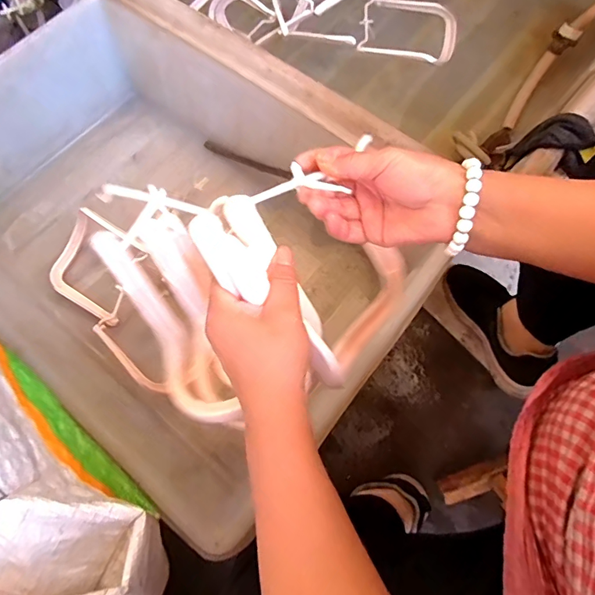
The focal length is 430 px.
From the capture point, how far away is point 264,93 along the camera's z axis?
2.355ft

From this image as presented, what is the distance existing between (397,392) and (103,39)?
0.92 m

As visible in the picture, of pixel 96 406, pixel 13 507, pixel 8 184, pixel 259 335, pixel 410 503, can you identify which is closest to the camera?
pixel 259 335

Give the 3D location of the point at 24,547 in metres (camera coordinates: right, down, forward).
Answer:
(-0.235, 0.213, 0.375)

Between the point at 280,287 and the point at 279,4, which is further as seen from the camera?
the point at 279,4

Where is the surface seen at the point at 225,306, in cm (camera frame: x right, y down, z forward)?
(-5.3, 0.6, 31.6)

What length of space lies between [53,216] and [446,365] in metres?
0.84

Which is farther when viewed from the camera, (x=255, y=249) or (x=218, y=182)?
(x=218, y=182)

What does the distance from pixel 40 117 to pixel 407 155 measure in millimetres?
873

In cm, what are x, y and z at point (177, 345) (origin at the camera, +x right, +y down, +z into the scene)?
(-13.2, 5.1, 47.1)

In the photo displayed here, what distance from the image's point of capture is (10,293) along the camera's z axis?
0.71 meters

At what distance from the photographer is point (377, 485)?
65.0 cm

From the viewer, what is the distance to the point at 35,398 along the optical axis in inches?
18.74

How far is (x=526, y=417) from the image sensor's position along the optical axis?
0.41 m

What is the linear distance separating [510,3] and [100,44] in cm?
88.7

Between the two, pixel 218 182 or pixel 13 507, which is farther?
pixel 218 182

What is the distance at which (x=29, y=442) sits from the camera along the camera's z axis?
424 mm

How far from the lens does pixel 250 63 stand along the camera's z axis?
714mm

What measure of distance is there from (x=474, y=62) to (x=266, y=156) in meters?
0.57

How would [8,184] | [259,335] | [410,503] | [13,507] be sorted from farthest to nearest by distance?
1. [8,184]
2. [410,503]
3. [13,507]
4. [259,335]

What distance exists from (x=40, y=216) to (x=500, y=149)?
3.075ft

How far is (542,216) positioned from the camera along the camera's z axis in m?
0.31

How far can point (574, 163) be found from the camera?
24.78 inches
